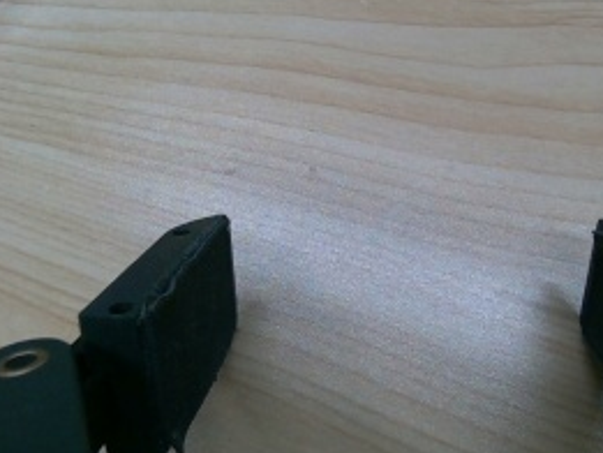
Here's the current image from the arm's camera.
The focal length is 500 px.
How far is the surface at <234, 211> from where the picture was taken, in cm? 12.0 cm
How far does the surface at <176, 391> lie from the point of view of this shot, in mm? 71 mm
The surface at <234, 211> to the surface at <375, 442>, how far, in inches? 2.3 in
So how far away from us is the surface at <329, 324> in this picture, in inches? 4.1 in
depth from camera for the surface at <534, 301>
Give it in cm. 10.1 cm
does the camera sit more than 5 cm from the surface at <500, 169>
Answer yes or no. Yes
